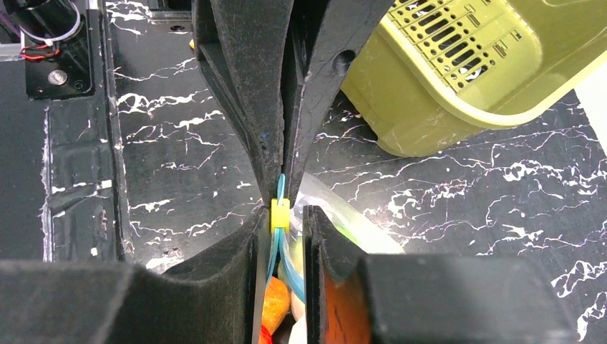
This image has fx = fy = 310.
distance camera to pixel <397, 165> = 419 mm
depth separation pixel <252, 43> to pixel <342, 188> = 309 mm
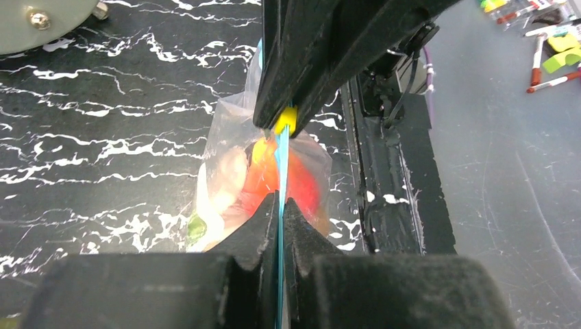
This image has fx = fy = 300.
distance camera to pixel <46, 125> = 361 mm
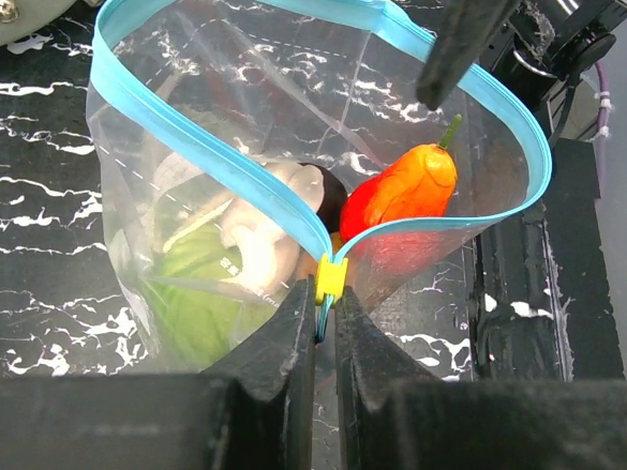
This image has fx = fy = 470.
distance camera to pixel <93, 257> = 370 mm
